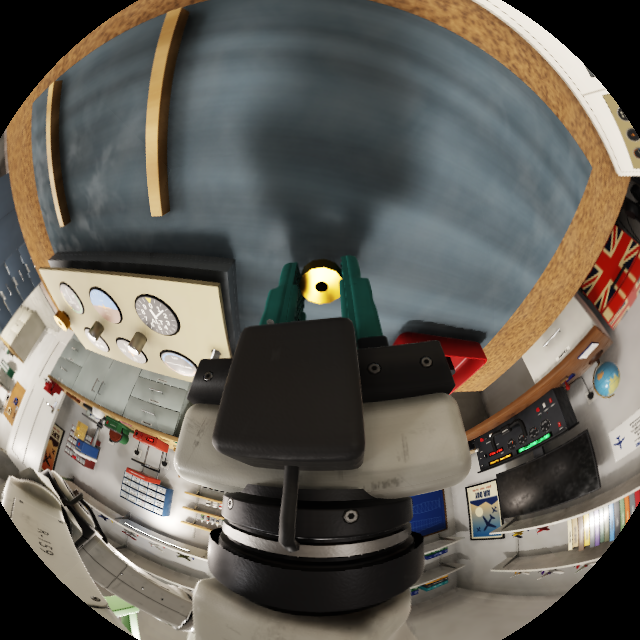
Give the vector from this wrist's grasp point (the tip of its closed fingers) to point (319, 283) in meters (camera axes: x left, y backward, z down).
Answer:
(0.002, 0.001, 0.006)

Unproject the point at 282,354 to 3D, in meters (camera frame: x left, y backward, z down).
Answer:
(0.009, -0.051, 0.008)

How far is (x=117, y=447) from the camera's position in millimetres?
1220

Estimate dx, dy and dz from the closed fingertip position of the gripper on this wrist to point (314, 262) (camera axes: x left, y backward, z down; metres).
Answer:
(0.005, 0.015, -0.006)

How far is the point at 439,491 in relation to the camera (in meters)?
1.532

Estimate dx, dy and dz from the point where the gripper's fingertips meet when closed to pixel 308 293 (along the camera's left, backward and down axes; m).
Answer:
(0.009, 0.006, 0.014)

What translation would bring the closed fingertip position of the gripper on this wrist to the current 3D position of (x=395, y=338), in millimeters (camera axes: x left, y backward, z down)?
(-81, -78, 52)

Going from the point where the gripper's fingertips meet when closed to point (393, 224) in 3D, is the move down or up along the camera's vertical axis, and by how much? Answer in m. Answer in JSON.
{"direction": "up", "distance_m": 0.038}

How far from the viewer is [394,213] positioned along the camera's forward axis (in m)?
0.139

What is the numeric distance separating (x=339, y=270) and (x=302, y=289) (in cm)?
2.8

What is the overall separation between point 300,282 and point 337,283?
2.4 cm

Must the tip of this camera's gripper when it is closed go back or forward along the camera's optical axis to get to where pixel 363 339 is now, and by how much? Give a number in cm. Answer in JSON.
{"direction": "back", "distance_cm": 6.7}

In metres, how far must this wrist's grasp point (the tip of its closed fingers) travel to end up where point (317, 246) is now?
0.024

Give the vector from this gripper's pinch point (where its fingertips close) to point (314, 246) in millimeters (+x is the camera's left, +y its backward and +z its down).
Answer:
(6, -5, -24)

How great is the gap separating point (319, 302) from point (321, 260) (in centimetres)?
3.0

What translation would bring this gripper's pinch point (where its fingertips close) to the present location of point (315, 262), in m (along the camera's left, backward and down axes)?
(0.004, 0.015, -0.006)

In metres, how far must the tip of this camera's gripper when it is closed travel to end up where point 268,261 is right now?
0.047

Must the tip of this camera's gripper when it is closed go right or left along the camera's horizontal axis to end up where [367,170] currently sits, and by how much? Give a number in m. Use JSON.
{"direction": "right", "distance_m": 0.029}

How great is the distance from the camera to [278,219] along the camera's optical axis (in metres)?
0.145

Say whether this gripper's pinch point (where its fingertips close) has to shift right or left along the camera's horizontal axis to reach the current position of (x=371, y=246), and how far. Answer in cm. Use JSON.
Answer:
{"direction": "right", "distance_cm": 3.8}
